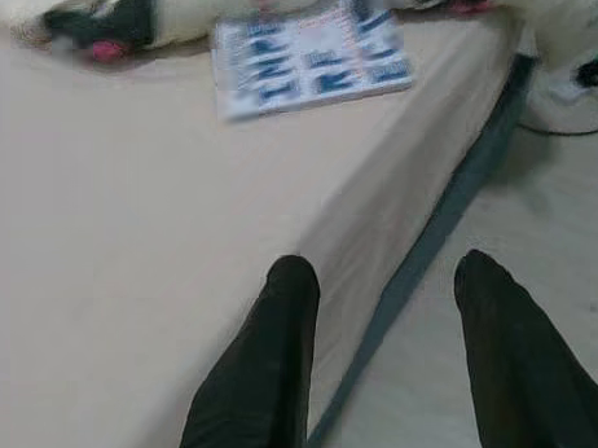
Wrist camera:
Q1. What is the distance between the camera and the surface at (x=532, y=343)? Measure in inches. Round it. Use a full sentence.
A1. The camera sees the surface at (x=532, y=343) at a depth of 3in.

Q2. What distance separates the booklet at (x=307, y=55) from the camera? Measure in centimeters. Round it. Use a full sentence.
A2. From the lens, the booklet at (x=307, y=55) is about 53cm away.

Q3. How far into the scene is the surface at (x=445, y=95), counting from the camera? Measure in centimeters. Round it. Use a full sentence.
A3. The surface at (x=445, y=95) lies at roughly 54cm from the camera.

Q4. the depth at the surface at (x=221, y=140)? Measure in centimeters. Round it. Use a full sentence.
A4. The surface at (x=221, y=140) sits 49cm from the camera.

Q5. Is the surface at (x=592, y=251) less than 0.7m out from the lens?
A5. no

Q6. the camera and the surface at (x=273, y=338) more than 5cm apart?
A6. yes

